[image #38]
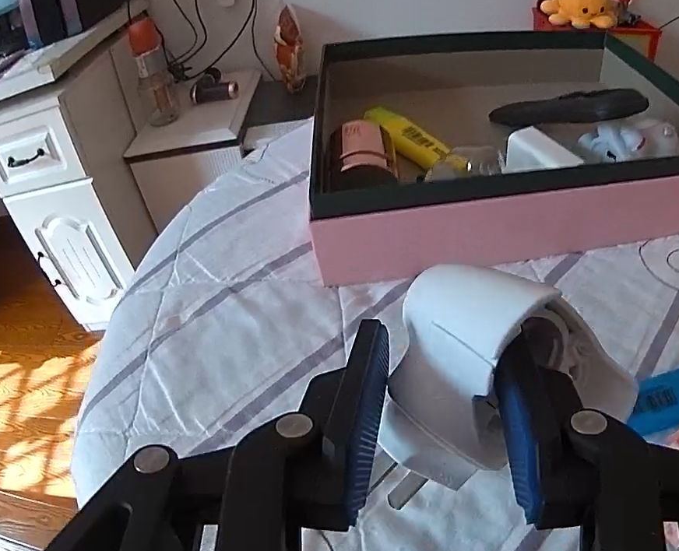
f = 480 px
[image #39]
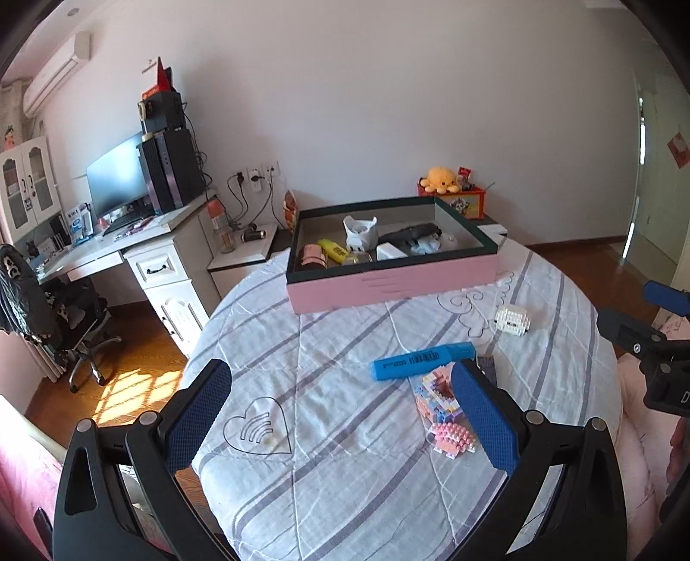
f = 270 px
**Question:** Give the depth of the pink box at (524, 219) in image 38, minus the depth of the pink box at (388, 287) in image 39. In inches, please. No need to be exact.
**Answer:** -3 in

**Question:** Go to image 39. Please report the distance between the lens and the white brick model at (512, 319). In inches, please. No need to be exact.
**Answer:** 10 in

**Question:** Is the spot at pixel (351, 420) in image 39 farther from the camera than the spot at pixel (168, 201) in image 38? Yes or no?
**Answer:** no

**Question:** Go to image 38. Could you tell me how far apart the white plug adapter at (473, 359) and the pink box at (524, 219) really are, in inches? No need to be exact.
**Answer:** 6 in

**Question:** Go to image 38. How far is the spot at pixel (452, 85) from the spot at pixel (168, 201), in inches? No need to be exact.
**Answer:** 36 in

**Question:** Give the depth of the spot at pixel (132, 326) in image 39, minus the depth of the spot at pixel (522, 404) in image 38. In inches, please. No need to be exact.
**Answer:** 58 in

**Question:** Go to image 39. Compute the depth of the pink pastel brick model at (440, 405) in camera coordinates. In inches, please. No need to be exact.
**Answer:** 7 in

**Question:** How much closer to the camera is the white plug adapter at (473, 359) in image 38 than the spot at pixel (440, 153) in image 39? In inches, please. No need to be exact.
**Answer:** 46 in

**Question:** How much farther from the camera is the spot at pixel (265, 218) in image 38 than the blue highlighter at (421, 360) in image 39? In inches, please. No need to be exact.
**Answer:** 3 in

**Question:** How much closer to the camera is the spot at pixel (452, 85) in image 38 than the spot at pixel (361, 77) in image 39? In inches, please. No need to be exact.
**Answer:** 24 in

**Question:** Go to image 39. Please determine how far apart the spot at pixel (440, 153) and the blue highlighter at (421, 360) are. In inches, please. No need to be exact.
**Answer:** 55 in

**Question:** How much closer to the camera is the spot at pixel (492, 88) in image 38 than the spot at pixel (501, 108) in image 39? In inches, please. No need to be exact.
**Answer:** 27 in

